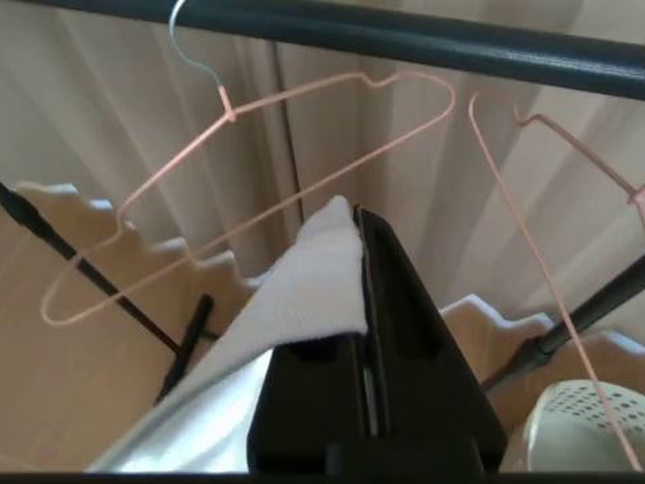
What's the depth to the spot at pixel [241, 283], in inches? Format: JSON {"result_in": 59.1}
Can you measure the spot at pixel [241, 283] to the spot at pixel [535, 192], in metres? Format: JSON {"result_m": 0.976}
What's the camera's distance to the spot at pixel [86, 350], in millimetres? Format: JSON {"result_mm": 1385}
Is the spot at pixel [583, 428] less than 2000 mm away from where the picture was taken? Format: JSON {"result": true}
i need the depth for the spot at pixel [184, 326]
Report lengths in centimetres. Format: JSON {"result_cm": 142.5}
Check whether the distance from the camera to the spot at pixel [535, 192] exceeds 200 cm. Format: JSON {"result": false}
